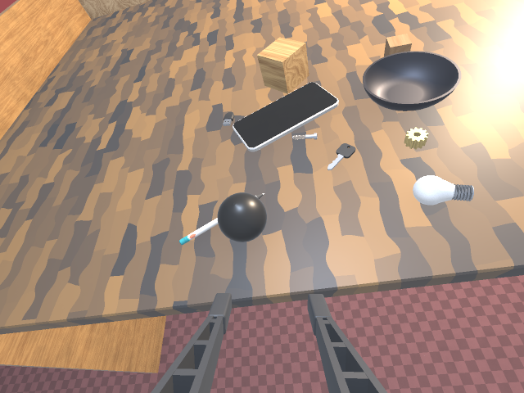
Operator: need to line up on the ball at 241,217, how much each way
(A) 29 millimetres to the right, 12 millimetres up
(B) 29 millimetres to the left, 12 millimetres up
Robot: B
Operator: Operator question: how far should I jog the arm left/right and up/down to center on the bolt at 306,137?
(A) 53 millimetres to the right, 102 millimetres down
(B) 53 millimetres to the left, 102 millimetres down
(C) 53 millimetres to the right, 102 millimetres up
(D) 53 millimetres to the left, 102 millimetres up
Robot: C
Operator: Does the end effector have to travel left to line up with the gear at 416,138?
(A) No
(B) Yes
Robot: A
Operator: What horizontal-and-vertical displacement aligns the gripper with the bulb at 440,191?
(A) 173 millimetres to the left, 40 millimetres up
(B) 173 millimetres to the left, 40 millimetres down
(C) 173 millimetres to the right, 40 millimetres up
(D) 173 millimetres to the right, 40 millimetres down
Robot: C
